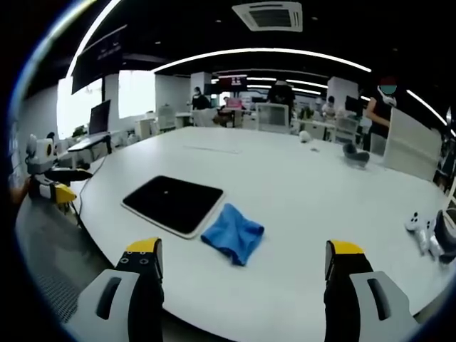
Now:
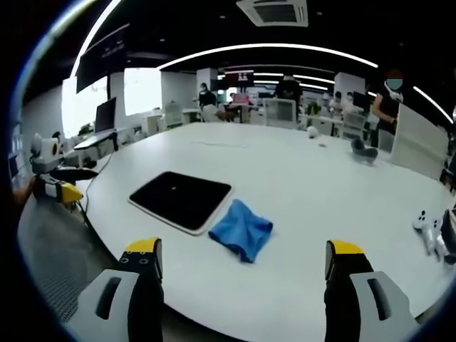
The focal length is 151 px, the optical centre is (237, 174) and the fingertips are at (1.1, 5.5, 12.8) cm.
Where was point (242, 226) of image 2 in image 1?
[233, 230]
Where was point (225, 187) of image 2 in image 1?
[217, 191]
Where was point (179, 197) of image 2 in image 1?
[171, 201]
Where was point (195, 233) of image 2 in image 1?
[188, 236]
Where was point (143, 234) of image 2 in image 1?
[136, 237]
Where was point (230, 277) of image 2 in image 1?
[223, 280]
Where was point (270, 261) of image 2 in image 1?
[262, 265]
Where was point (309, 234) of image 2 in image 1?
[300, 237]
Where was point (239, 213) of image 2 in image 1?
[230, 217]
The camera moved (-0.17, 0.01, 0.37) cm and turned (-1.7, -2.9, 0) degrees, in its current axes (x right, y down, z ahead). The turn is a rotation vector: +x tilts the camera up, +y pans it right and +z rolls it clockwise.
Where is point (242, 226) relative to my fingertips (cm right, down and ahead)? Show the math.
In image 1: (233, 230)
Lens distortion: small
Without the rotation = (233, 230) rotated by (1.7, 2.9, 0) degrees = (241, 225)
Shift in x = 241 - 242 = -1 px, too small to triangulate
Depth by eye ~ 22.6 cm
Right of the camera ~ 0.8 cm
Down from the camera ~ 8.1 cm
Offset = (right, down, depth) - fingertips = (0.8, 8.1, 22.6) - (1.1, 5.5, 12.8) = (-0.3, 2.6, 9.8) cm
Is that point where the fingertips would close? no
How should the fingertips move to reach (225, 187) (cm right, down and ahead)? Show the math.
In image 1: (217, 191)
Lens distortion: small
Without the rotation = (217, 191) rotated by (1.7, 2.9, 0) degrees = (225, 186)
Shift in y = 186 - 187 = -1 px, too small to triangulate
Depth by eye ~ 35.6 cm
Right of the camera = (x - centre x) * depth / focal length = (225 - 237) * 35.6 / 151 = -2.8 cm
Down from the camera = (y - centre y) * depth / focal length = (187 - 174) * 35.6 / 151 = 3.1 cm
Offset = (right, down, depth) - fingertips = (-2.8, 3.1, 35.6) - (1.1, 5.5, 12.8) = (-3.9, -2.4, 22.8) cm
Is that point where the fingertips would close? no
